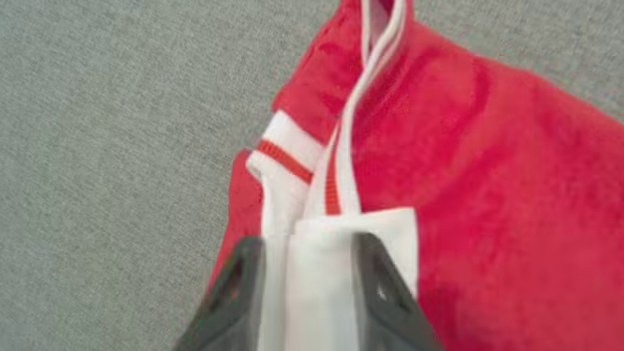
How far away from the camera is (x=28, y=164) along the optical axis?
21.0 cm

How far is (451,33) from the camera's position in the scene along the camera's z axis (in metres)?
0.17

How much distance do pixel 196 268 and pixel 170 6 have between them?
113 millimetres

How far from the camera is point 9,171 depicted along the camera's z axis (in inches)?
8.39

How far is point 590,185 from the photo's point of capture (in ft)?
0.45

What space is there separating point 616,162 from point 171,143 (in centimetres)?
15.5

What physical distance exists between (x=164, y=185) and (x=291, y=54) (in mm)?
74

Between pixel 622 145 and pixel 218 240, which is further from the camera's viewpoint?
pixel 218 240

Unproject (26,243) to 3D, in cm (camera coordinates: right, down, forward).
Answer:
(-13.5, 3.2, 20.7)

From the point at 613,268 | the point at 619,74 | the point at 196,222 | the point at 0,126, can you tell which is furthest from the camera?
the point at 0,126

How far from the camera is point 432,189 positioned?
0.14m

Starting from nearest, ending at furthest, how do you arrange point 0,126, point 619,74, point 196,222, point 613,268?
1. point 613,268
2. point 619,74
3. point 196,222
4. point 0,126

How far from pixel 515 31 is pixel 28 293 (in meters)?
0.23

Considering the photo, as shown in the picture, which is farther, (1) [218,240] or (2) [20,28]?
(2) [20,28]

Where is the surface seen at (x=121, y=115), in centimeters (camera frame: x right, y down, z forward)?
(-8.3, -2.6, 19.8)

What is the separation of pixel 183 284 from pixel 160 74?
89mm

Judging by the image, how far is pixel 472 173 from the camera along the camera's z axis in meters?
0.14

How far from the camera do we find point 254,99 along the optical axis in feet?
0.60

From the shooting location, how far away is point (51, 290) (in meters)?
0.20

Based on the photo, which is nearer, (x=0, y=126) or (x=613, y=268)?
(x=613, y=268)

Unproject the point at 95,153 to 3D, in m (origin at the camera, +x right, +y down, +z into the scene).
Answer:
(-0.096, -0.010, 0.199)

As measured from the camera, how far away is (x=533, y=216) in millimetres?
139
